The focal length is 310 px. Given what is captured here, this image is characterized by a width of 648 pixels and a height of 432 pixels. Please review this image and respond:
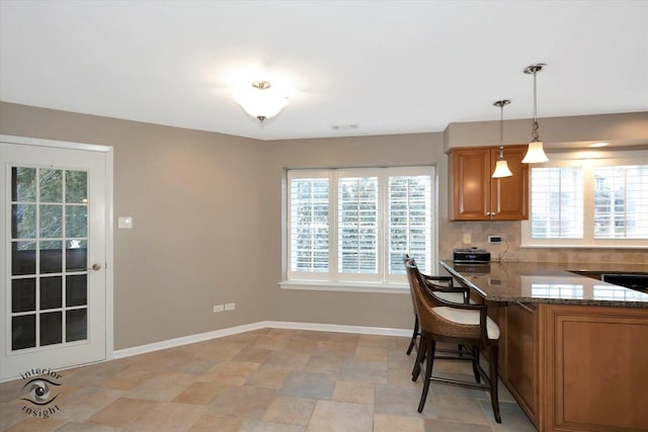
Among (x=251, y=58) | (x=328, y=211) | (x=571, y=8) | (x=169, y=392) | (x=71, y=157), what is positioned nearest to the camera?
(x=571, y=8)

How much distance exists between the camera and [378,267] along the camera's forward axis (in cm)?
410

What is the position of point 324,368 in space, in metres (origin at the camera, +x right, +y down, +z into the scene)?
(0.00, 1.49, 3.05)

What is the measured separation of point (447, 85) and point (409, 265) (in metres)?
1.50

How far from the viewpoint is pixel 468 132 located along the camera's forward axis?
3.47 meters

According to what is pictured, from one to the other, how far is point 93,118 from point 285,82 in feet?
7.29

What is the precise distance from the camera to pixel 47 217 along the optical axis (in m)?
3.04

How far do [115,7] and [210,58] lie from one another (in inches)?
23.2

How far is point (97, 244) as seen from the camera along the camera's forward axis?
3268mm

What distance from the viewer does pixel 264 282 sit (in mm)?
4250

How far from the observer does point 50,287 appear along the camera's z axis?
3.04m

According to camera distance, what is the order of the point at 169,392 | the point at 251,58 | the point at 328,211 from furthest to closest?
the point at 328,211 > the point at 169,392 > the point at 251,58

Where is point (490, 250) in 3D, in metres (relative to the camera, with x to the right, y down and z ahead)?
(1.98, 0.41, 3.71)

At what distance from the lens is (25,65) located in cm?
224

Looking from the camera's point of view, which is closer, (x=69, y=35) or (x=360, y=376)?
(x=69, y=35)

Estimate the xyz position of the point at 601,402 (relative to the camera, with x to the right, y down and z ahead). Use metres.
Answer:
(1.70, 1.14, 1.91)

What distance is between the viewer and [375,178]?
4.12 metres

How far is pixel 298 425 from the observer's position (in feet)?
7.22

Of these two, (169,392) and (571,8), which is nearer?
(571,8)

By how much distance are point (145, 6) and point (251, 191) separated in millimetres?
2685

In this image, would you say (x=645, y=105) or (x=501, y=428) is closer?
(x=501, y=428)

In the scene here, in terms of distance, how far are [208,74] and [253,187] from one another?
1.97 meters

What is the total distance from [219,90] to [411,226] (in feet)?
8.85
